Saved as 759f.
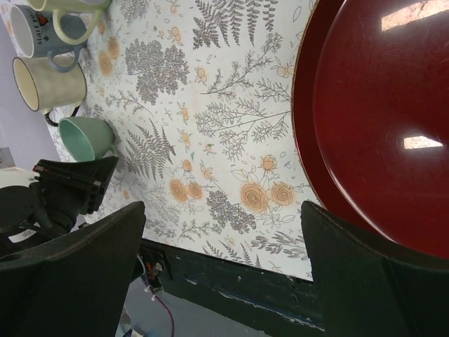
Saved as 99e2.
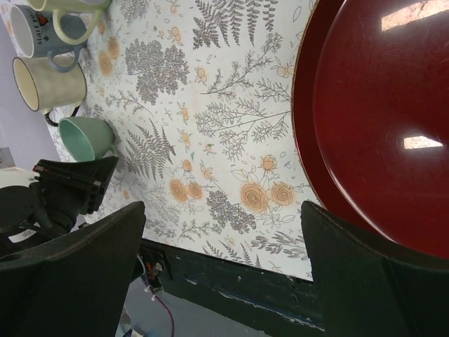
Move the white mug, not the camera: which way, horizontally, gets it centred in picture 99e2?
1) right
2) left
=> 1
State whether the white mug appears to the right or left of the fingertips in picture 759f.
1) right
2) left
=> 2
